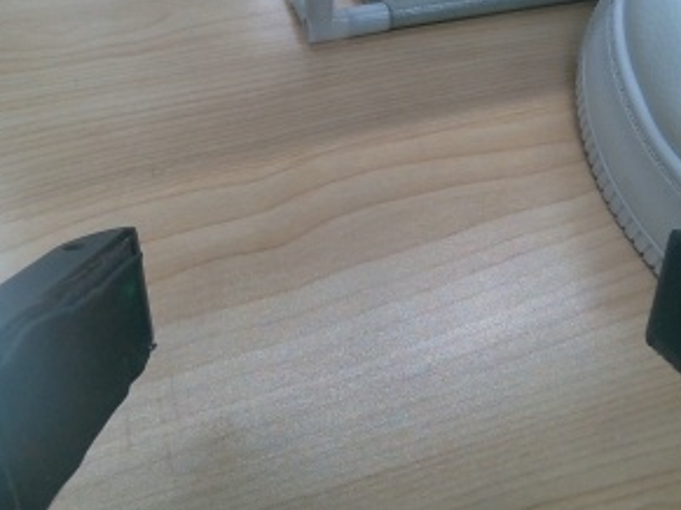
**How far back from the lens is the spot at (415, 309)?**
14.4 centimeters

**From where the camera sits, does the spot at (399, 40) lie nearer than the spot at (579, 417)? Reply YES or NO.**
NO

**Work out how far the spot at (118, 153) is from the camera's viewpoint.**
17.2 centimeters

